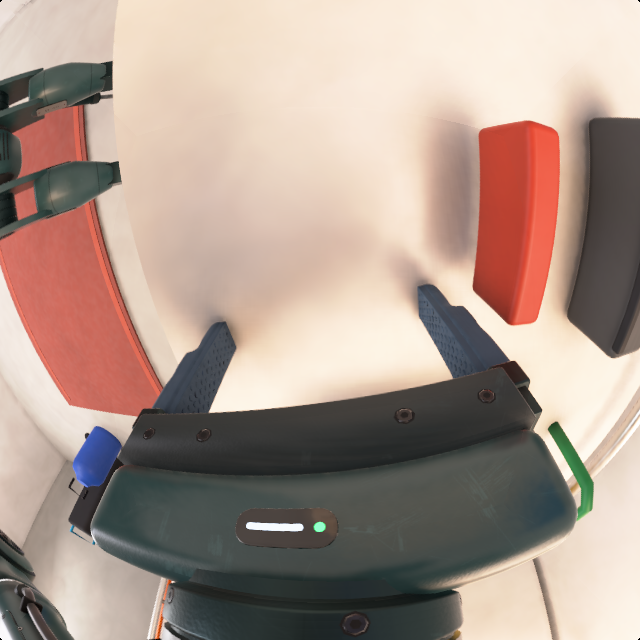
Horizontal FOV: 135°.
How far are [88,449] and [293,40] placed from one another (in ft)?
9.134

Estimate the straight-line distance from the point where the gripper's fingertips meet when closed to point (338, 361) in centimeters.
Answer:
3.2

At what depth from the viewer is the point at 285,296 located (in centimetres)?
14.6

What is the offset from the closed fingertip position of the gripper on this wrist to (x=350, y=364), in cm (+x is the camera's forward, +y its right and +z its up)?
(1.6, 1.8, -2.9)

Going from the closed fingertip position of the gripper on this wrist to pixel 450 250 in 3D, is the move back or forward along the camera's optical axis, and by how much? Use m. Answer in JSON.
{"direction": "back", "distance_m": 0.022}

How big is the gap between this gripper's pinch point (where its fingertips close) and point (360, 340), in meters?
0.028

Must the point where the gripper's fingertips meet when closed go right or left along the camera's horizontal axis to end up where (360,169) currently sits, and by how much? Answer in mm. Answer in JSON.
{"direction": "right", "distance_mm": 18}

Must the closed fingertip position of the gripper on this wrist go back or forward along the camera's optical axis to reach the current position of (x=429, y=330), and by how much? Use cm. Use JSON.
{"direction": "back", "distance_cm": 2.2}

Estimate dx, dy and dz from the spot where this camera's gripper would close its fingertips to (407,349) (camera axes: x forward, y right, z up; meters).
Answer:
(0.010, 0.054, -0.019)

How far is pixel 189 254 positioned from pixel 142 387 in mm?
1753

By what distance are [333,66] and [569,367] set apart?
29.0 centimetres

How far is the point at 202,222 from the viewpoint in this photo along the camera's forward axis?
0.413 ft

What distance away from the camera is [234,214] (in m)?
0.124

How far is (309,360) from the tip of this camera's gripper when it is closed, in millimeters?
31

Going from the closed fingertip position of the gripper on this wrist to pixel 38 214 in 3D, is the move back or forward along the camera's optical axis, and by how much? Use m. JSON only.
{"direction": "forward", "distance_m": 0.154}

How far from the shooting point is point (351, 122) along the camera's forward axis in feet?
0.334

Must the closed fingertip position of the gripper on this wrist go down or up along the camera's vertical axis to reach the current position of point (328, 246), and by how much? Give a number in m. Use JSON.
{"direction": "up", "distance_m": 0.036}

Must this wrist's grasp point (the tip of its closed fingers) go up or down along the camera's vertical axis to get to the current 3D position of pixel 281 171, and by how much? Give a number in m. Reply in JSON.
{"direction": "up", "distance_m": 0.069}

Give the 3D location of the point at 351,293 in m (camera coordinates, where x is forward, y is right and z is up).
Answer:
(0.145, 0.017, 0.014)

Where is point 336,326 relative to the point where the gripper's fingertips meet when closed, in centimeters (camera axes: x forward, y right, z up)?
(0.2, 0.9, -0.5)
